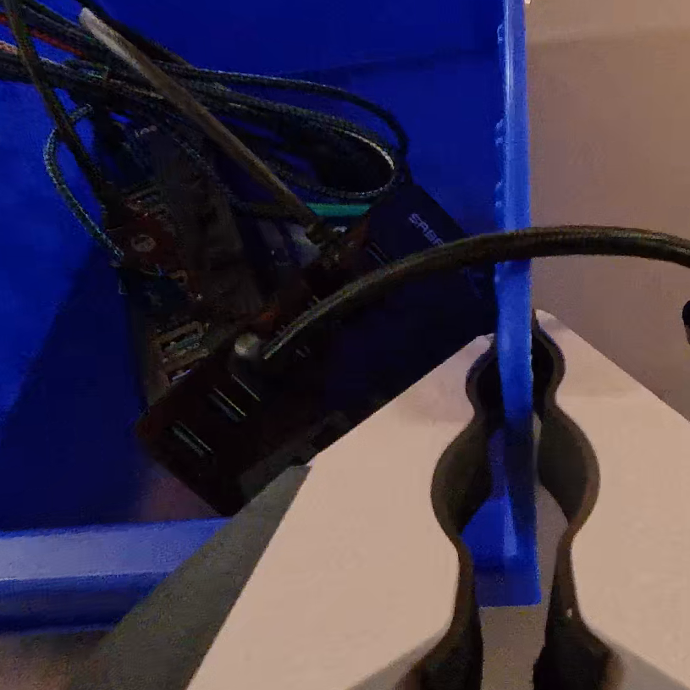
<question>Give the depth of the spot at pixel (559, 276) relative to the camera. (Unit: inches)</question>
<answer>9.3 in</answer>
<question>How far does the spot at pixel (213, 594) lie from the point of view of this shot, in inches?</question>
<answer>3.1 in</answer>
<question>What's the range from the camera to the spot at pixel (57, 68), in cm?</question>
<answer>24.6 cm</answer>
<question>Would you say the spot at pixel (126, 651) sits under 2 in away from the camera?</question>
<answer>no</answer>
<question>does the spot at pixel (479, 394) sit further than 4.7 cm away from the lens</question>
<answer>yes</answer>
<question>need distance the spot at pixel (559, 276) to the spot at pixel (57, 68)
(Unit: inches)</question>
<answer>6.7 in</answer>
